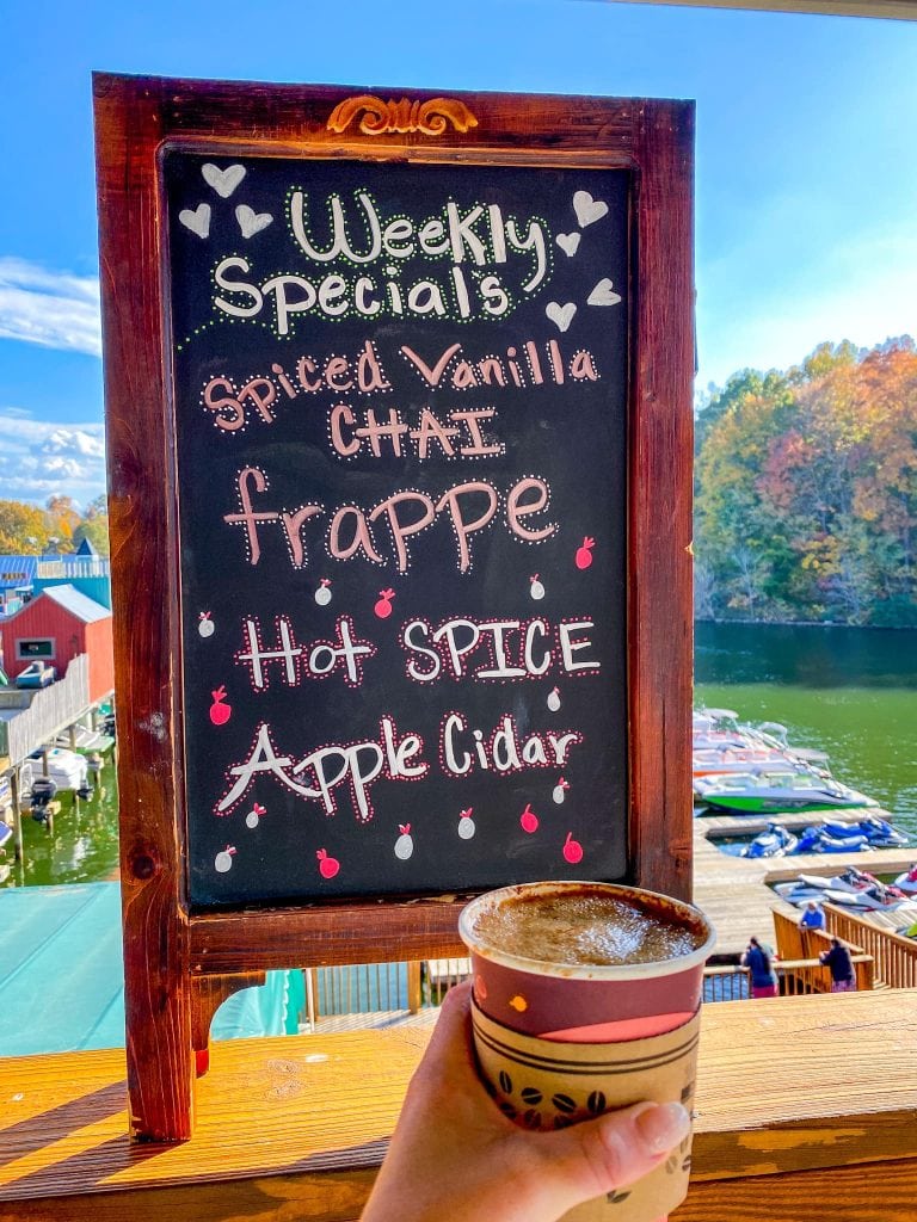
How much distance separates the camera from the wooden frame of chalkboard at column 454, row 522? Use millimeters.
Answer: 643
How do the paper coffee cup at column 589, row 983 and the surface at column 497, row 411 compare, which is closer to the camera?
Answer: paper coffee cup at column 589, row 983
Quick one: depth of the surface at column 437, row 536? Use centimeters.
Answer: 64.3
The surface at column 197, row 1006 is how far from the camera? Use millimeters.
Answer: 626
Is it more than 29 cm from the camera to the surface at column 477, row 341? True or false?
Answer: true
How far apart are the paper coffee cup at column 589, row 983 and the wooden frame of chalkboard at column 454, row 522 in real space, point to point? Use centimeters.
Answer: 31.2
